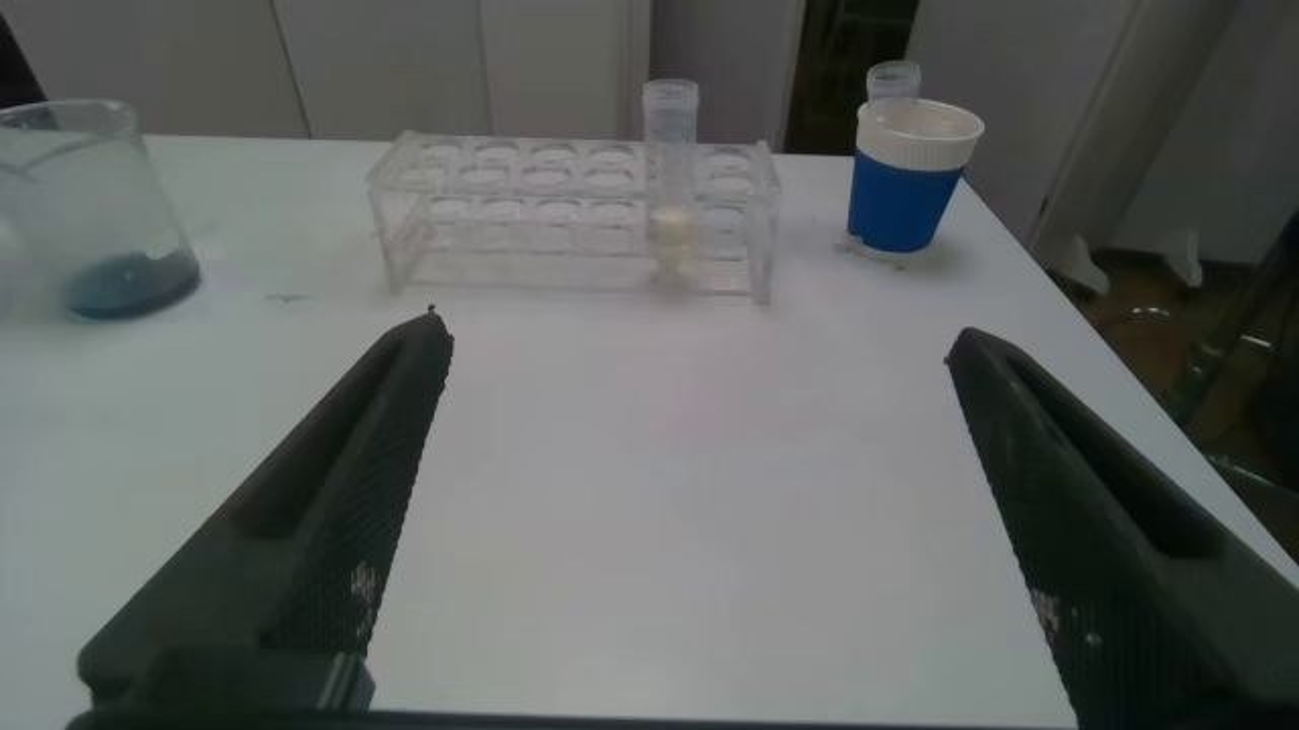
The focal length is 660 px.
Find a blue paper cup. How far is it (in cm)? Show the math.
Location: (918, 132)
Endpoints: (907, 256), (923, 100)
Apparent span = √((923 - 907)² + (256 - 100)²) = 157 px
Physical span ≈ 10.0 cm
Depth = focal length × physical span / apparent span = 660 × 10.0 / 157 = 42.0 cm
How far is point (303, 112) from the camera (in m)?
1.386
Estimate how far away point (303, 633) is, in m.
0.073
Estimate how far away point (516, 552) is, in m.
0.271
